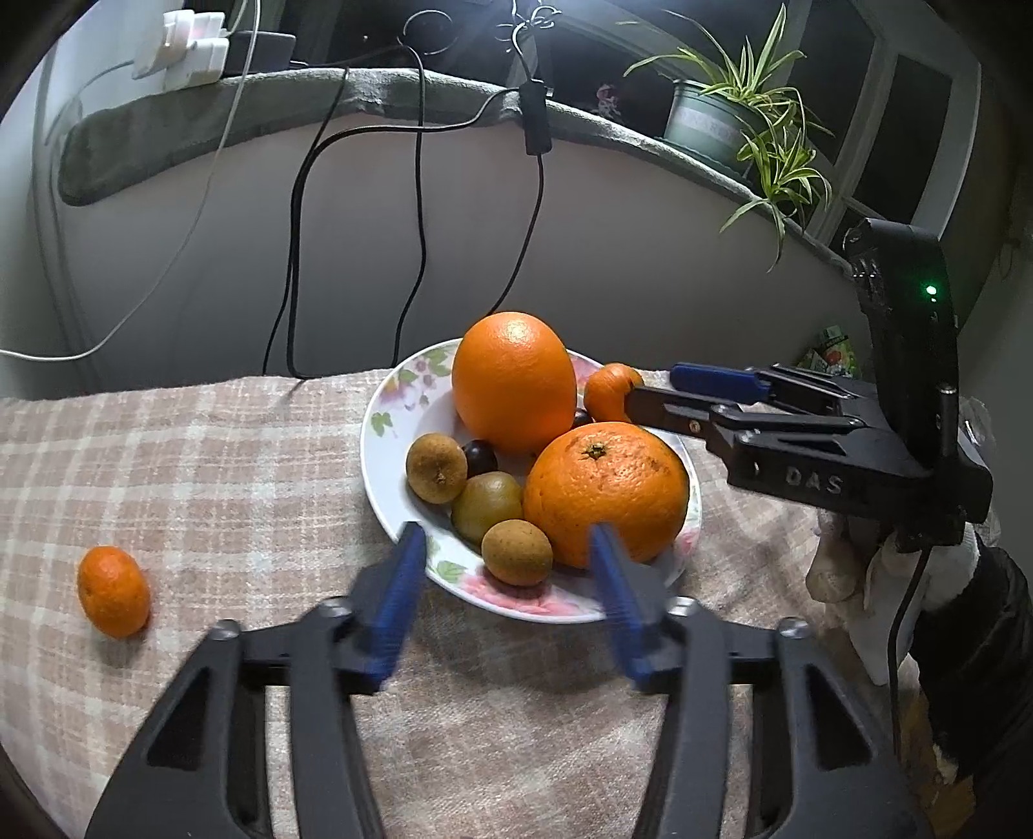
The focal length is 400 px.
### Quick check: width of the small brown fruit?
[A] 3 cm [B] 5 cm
[A] 3 cm

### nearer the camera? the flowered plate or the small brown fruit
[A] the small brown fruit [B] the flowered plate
[A] the small brown fruit

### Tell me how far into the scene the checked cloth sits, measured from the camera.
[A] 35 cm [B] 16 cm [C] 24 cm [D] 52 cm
[B] 16 cm

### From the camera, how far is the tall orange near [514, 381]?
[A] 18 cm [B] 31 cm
[A] 18 cm

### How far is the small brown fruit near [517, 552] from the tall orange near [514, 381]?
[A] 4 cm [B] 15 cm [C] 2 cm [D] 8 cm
[D] 8 cm

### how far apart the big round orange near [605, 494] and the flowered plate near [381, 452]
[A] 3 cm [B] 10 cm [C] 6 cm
[B] 10 cm

